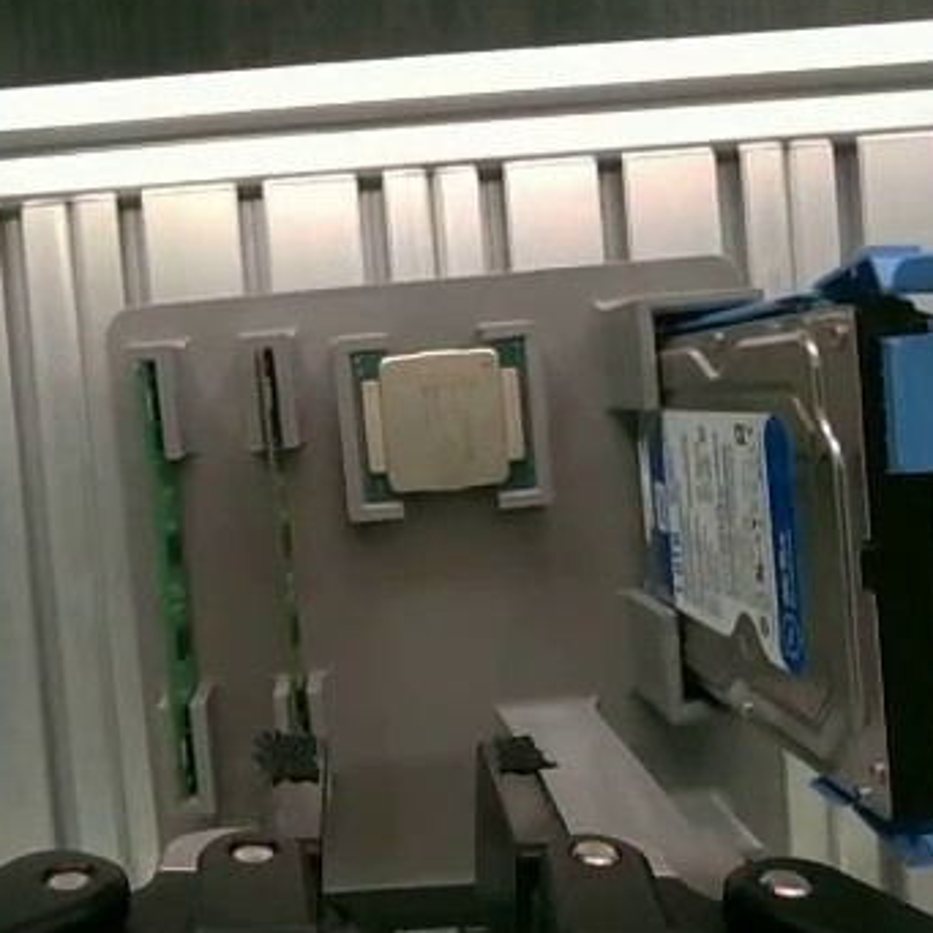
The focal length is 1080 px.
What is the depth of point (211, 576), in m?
0.350
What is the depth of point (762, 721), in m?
0.264
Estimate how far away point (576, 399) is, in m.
0.352
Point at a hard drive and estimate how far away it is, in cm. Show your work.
Pixel: (817, 435)
Opposite edges: (816, 299), (823, 776)
Size in pixels = √((823 - 816)² + (776 - 299)²) = 477 px
Real size ≈ 10.3 cm
Depth = focal length · real size / size in pixels = 1080 · 10.3 / 477 = 23.3 cm
